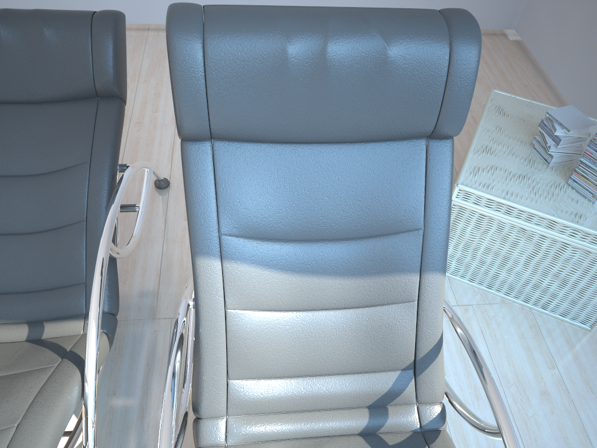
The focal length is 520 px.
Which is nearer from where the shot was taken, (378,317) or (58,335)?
(378,317)

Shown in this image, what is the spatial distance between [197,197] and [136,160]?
152 centimetres

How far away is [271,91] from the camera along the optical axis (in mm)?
1210

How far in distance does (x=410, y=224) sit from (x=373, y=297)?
23 centimetres

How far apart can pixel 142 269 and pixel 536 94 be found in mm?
2658

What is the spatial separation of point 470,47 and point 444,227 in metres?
0.45

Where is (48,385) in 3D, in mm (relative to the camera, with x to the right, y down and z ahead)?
(-596, 384, 1231)

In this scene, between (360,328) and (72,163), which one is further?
(72,163)

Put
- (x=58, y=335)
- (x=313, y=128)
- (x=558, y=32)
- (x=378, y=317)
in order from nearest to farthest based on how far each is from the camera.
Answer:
(x=313, y=128), (x=378, y=317), (x=58, y=335), (x=558, y=32)

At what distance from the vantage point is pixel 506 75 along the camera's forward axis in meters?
3.45

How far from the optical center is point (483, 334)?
2102 millimetres

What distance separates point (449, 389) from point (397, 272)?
406mm

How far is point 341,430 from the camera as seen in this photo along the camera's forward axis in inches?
56.6

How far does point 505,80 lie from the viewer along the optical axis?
11.2 feet

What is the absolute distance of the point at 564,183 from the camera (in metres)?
1.99

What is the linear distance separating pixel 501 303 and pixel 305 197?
4.18ft

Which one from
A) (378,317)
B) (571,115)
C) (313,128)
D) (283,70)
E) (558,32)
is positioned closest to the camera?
(283,70)

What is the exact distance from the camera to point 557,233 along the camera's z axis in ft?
6.21

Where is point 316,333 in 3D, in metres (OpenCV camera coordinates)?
(0.05, 0.30, 1.43)

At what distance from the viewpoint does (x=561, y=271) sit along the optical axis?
6.62 ft

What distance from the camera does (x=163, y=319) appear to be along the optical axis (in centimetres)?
205

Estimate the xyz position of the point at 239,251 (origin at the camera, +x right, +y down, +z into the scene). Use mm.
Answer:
(-152, 71, 1325)

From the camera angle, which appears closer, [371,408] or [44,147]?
[371,408]
